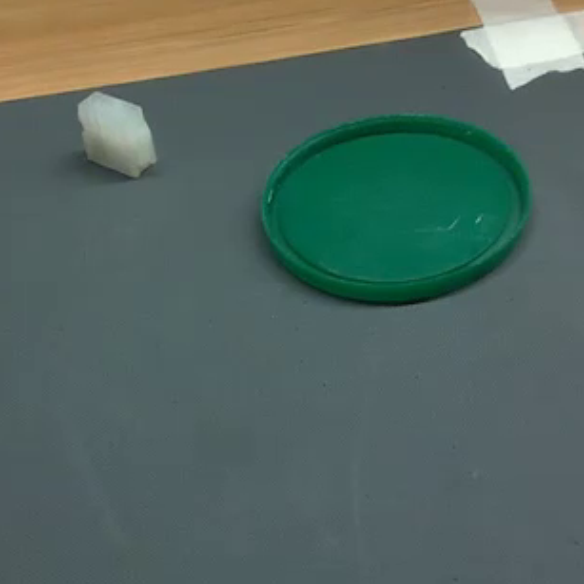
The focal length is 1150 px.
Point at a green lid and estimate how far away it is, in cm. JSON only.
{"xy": [396, 204], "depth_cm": 38.1}
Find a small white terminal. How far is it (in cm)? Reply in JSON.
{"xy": [116, 136], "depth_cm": 40.7}
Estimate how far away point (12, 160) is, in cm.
43.5
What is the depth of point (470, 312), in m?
0.346
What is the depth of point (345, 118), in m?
0.425
